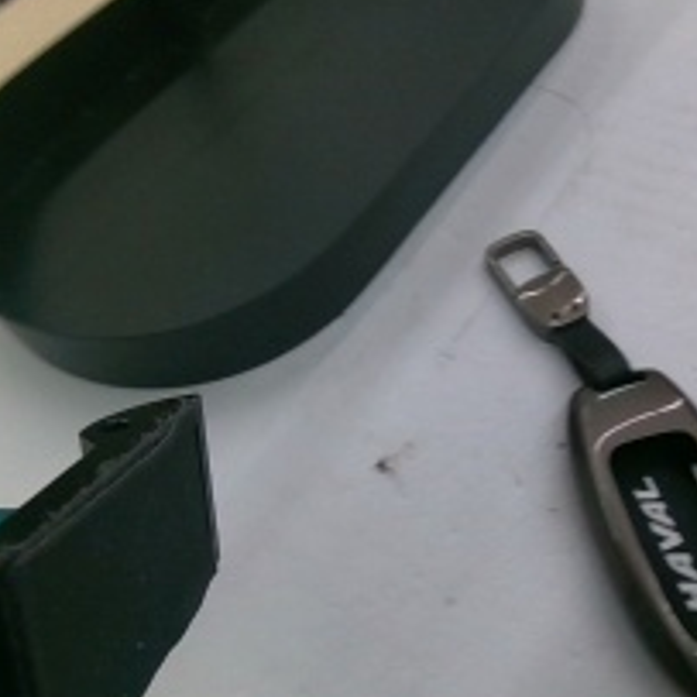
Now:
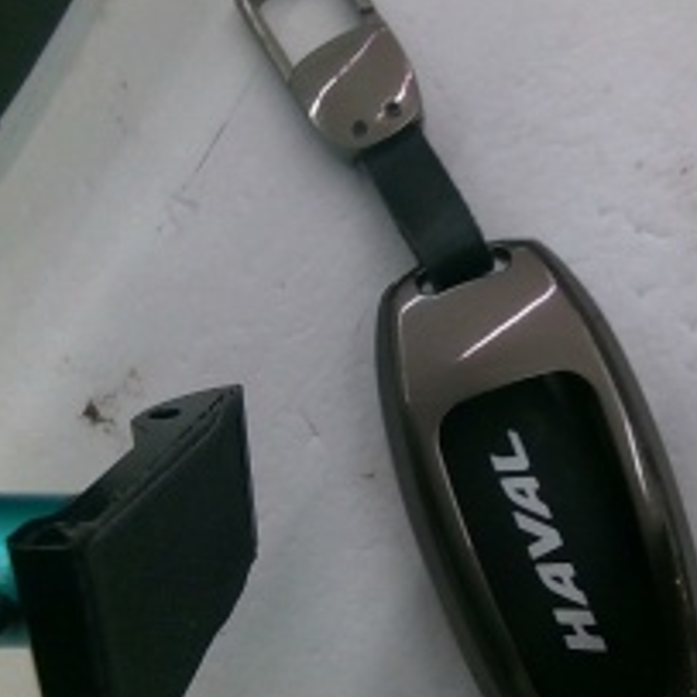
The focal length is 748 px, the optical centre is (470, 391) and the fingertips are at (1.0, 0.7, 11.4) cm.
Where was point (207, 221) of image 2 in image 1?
[459, 365]
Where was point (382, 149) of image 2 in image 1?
[566, 328]
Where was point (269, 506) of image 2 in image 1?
[488, 527]
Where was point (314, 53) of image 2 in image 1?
[528, 281]
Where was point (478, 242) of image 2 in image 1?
[627, 368]
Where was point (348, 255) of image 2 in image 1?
[543, 386]
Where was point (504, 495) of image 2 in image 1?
[642, 513]
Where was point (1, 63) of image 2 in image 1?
[356, 282]
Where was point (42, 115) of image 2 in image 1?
[369, 310]
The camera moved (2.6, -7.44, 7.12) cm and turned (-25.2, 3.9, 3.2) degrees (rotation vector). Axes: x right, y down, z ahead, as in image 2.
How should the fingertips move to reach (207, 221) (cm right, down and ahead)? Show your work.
In image 1: (459, 365)
Lens distortion: small
Without the rotation = (459, 365) rotated by (25.2, -3.9, -3.2) degrees = (391, 8)
Disparity in y = 8 − 221 = -213 px
Pixels from centre = 8 − 391 = -383 px
Depth = (focal length × move down − pixels from centre × move ahead) ÷ disparity = (748 × (-7.44) − (-383) × 7.12) ÷ (-213) = (-5565.12 − (-2726.96)) ÷ (-213) = -2838.16 ÷ (-213) = 13.3 cm
Right of the camera = (x − centre x) × depth ÷ focal length = (207 − 470) × 13.3 ÷ 748 = -4.7 cm
Down from the camera = (y − centre y) × depth ÷ focal length = (221 − 391) × 13.3 ÷ 748 = -3.0 cm
From the fingertips = (right, down, depth) − fingertips = (-4.7, -3.0, 13.3) − (1.0, 0.7, 11.4) = (-5.7, -3.7, 1.9) cm
Would closing now pinch that exact spot? no
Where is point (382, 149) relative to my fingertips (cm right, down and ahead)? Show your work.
In image 1: (566, 328)
Lens distortion: small
Without the rotation = (566, 328) rotated by (25.2, -3.9, -3.2) degrees = (510, -44)
Disparity in y = -44 − 149 = -193 px
Pixels from centre = -44 − 391 = -435 px
Depth = (focal length × move down − pixels from centre × move ahead) ÷ disparity = (748 × (-7.44) − (-435) × 7.12) ÷ (-193) = (-5565.12 − (-3097.2)) ÷ (-193) = -2467.92 ÷ (-193) = 12.8 cm
Right of the camera = (x − centre x) × depth ÷ focal length = (382 − 470) × 12.8 ÷ 748 = -1.5 cm
Down from the camera = (y − centre y) × depth ÷ focal length = (149 − 391) × 12.8 ÷ 748 = -4.1 cm
From the fingertips = (right, down, depth) − fingertips = (-1.5, -4.1, 12.8) − (1.0, 0.7, 11.4) = (-2.5, -4.8, 1.4) cm
Would closing now pinch that exact spot? no
